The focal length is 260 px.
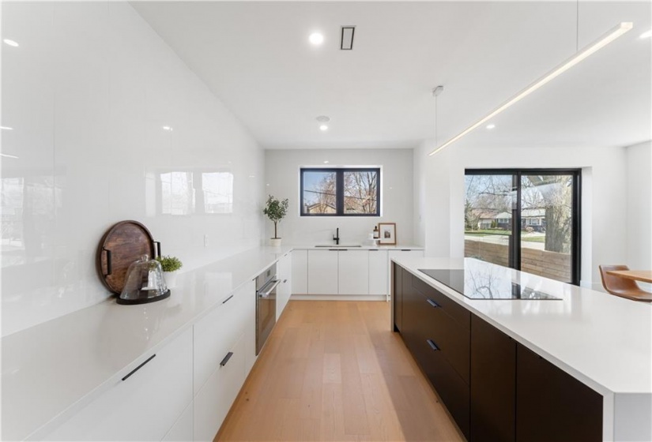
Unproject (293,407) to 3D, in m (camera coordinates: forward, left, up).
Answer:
(1.81, 0.23, -1.32)

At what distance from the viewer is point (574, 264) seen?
4.71 m

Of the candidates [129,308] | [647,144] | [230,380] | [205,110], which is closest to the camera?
[129,308]

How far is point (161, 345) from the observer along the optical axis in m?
0.88

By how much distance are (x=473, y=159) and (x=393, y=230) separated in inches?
73.8

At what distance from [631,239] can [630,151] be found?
1.52 meters

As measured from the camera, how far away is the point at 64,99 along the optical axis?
3.71ft

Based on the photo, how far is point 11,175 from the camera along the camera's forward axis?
3.10ft

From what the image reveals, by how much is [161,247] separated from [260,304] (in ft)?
3.16

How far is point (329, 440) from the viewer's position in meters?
1.54

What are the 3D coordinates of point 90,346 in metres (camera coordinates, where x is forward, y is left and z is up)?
(0.85, 0.79, -0.42)

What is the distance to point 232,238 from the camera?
306cm

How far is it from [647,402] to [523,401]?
17.8 inches

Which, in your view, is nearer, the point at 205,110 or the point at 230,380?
the point at 230,380

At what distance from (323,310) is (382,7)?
3484 mm

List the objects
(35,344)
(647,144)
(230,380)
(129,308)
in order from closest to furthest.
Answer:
(35,344)
(129,308)
(230,380)
(647,144)

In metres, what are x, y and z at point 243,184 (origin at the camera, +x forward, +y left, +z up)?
(3.46, 1.13, 0.50)

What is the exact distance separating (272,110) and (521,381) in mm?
3067

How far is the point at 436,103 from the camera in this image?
2.78m

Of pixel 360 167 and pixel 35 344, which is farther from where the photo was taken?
pixel 360 167

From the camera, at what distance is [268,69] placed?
2146 millimetres

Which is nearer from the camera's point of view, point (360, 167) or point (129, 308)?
point (129, 308)

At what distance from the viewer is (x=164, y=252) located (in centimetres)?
179
